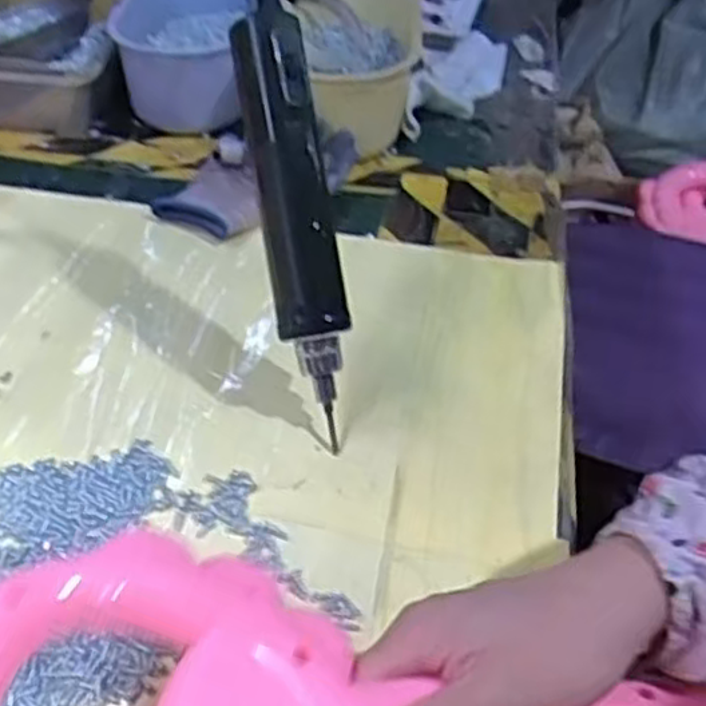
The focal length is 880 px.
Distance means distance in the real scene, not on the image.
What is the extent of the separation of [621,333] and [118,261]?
0.48 meters

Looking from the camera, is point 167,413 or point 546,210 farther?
point 546,210

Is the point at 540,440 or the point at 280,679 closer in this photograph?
the point at 280,679

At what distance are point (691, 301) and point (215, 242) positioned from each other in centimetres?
49.5

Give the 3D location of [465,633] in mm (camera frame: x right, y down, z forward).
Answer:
(42, 105, 340)

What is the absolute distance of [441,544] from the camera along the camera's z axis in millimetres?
466

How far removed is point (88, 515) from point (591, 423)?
455 mm

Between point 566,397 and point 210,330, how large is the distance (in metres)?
0.23

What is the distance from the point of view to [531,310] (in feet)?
1.98

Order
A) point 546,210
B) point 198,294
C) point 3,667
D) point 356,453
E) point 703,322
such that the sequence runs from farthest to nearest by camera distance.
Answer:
point 703,322, point 546,210, point 198,294, point 356,453, point 3,667

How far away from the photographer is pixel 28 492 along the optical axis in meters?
0.47

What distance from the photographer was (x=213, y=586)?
0.36m

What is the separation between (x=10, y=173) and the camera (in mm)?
721

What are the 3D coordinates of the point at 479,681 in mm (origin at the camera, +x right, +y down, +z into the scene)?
(44, 115, 320)

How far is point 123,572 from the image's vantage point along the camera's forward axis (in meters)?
0.35

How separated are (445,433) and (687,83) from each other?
5.885ft

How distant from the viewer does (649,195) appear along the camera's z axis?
40.31 inches

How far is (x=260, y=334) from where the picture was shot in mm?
572

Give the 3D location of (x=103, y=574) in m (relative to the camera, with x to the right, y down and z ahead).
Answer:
(-0.098, 0.087, 0.343)

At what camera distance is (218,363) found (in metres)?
0.56

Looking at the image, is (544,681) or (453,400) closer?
(544,681)

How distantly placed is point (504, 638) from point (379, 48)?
686mm

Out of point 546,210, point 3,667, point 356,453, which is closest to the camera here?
point 3,667
